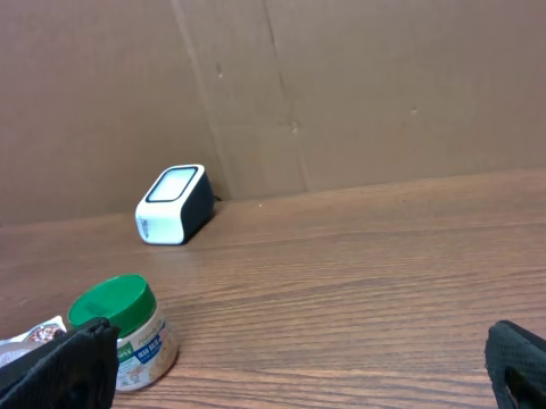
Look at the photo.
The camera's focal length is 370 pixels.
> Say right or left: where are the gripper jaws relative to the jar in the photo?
right
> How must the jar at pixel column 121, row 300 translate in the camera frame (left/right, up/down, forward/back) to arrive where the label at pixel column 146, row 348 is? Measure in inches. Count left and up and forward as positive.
(-0.8, -1.7, +0.2)
